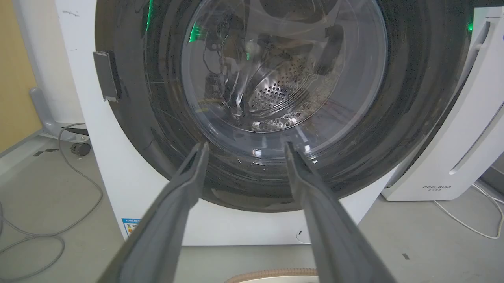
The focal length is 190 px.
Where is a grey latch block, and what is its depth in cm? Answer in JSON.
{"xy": [105, 76], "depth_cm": 23.3}
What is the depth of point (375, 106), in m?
0.323
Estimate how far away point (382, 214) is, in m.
0.716
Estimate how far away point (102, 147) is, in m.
0.325
